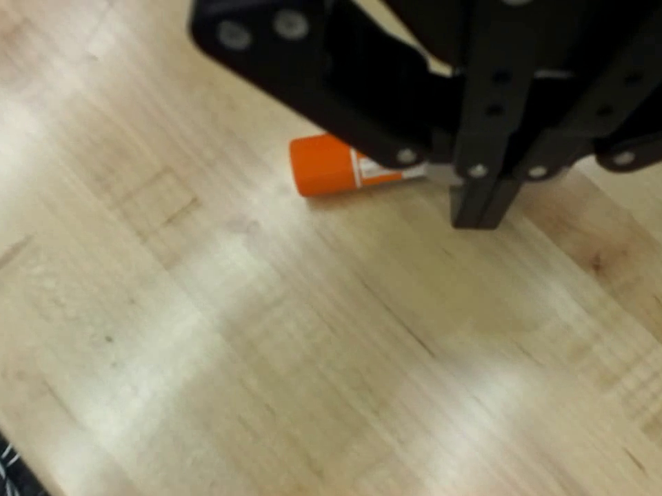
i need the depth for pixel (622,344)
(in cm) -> Approximately 15.7 centimetres
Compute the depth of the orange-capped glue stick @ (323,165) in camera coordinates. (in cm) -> Approximately 16.0 centimetres
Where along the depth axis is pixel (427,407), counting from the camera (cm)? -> Approximately 16.1 centimetres
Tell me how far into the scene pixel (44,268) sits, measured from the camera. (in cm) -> Approximately 17.6 centimetres
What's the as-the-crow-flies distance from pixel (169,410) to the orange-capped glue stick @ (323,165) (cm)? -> Approximately 9.3 centimetres
